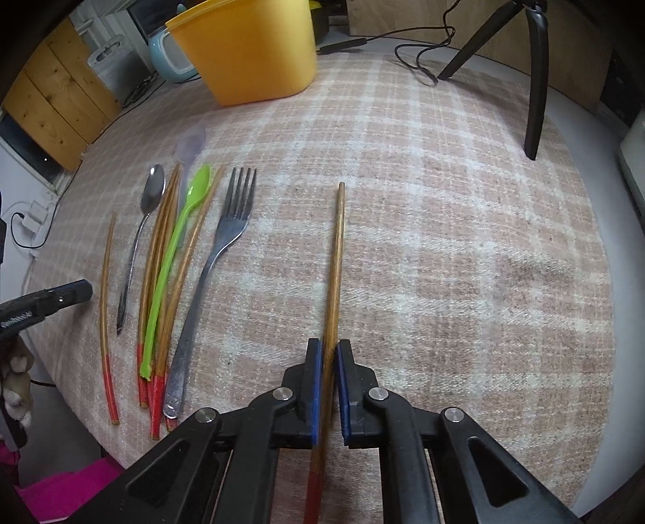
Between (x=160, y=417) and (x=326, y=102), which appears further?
(x=326, y=102)

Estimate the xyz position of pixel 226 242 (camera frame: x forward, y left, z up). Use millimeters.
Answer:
(162, 68, 26)

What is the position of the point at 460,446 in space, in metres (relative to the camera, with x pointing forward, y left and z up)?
(0.050, -0.038, -0.047)

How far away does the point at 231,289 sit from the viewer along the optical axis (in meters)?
0.151

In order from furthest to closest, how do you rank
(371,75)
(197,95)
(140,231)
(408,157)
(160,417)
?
(197,95) > (371,75) > (140,231) > (408,157) > (160,417)

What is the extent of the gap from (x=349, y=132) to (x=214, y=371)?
207 millimetres

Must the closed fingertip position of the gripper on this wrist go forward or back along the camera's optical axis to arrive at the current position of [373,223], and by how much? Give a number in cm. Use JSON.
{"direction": "forward", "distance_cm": 2.2}

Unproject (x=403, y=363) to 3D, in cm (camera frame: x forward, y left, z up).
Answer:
(12.2, -4.2, -4.4)

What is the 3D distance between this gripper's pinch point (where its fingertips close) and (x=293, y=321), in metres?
0.025

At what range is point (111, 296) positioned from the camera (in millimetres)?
170

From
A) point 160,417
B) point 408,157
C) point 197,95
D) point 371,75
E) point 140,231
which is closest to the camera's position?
point 160,417

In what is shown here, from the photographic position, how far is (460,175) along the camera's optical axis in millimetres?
154

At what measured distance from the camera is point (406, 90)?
0.196m

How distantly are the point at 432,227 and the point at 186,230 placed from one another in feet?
0.592

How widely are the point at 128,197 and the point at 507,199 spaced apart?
373 millimetres

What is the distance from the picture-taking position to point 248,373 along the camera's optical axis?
133mm

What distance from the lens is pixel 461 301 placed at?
0.416 ft

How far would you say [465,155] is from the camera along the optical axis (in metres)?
0.159

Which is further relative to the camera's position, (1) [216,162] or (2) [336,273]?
(1) [216,162]

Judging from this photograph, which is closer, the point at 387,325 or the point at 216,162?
the point at 387,325

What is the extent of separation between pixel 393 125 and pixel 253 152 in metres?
0.124

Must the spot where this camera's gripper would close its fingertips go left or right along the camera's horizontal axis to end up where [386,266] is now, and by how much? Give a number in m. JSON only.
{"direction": "right", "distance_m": 0.035}

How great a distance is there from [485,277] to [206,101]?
37.9cm

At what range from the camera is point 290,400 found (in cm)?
7.6

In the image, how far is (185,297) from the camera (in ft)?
0.508

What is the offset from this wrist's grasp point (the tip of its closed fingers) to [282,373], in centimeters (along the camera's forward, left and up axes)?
(0.1, 2.4, -1.5)

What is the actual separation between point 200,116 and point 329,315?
0.298m
